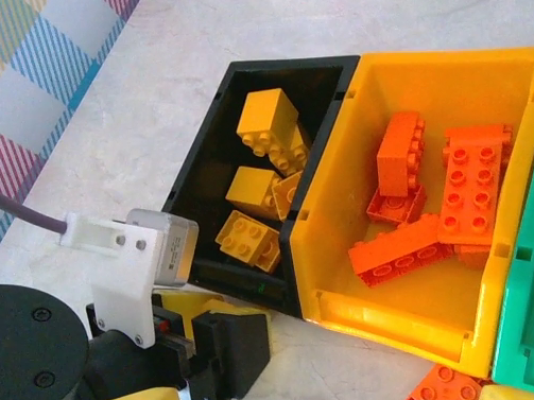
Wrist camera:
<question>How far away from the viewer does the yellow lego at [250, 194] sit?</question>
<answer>Roughly 33.9 centimetres.</answer>
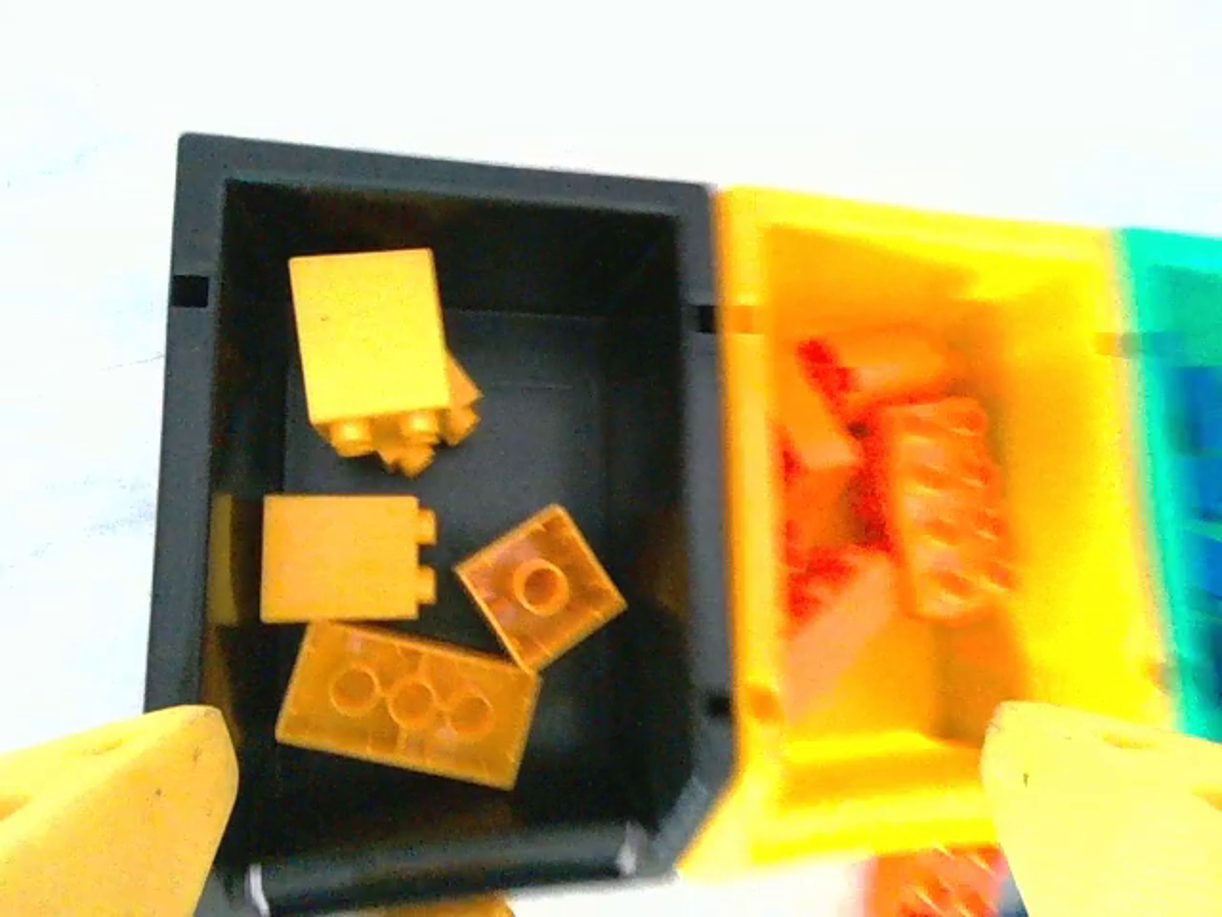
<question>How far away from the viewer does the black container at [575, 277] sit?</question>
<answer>Roughly 21.6 centimetres.</answer>
